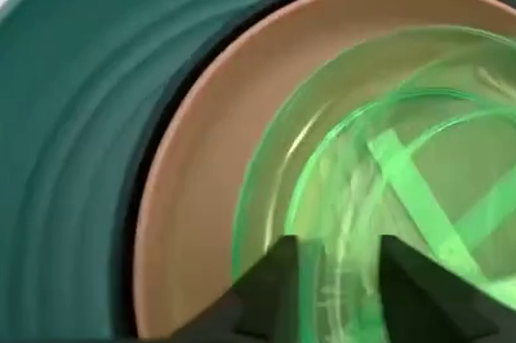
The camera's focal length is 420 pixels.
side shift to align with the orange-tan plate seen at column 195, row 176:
4 cm left.
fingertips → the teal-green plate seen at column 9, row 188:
9 cm.
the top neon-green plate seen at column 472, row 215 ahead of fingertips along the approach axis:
5 cm.
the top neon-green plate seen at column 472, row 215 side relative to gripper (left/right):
Right.
